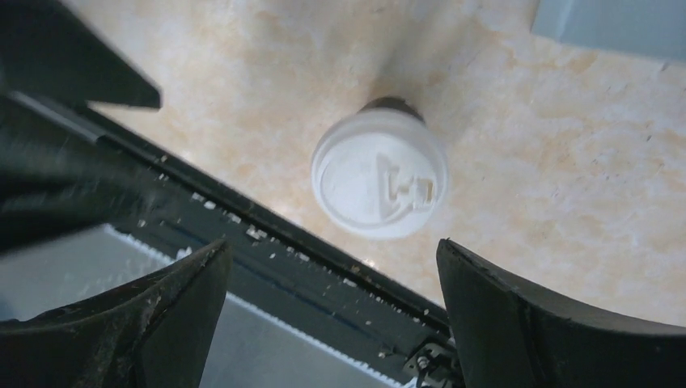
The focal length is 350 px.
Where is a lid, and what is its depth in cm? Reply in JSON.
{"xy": [379, 162], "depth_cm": 21.0}
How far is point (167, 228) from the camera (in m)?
0.433
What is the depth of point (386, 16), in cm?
28.3
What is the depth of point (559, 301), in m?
0.083
